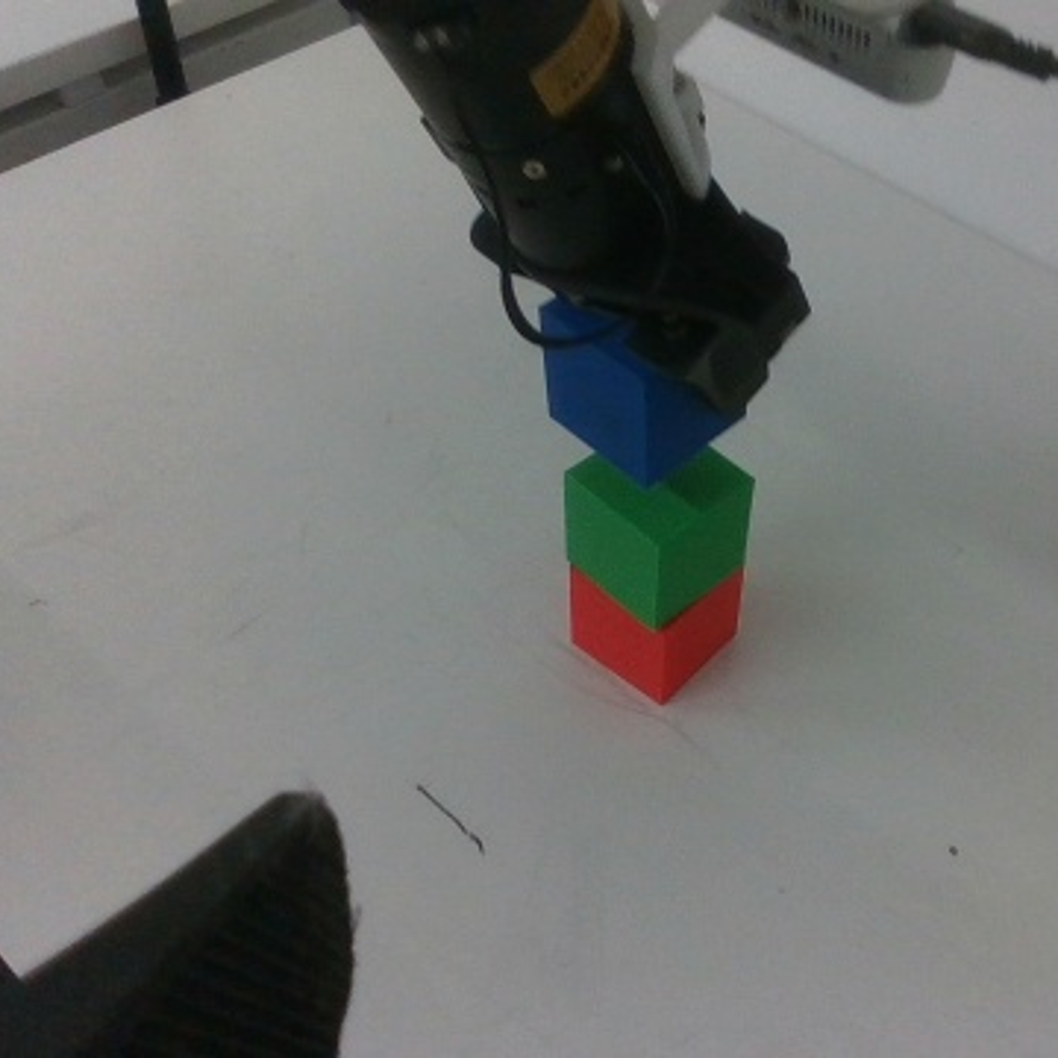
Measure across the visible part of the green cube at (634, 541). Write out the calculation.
Real size ≈ 6.8 cm
Edges: (567, 545), (746, 536)
Size in the image = √((746 - 567)² + (545 - 536)²) = 179 px
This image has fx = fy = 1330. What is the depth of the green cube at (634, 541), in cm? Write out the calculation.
Depth = focal length · real size / size in the image = 1330 · 6.8 / 179 = 50.5 cm
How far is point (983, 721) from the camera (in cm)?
54.8
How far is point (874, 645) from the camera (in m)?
0.57
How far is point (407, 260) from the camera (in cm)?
71.5
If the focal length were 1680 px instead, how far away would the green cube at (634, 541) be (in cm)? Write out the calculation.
Depth = focal length · real size / size in the image = 1680 · 6.8 / 179 = 63.8 cm
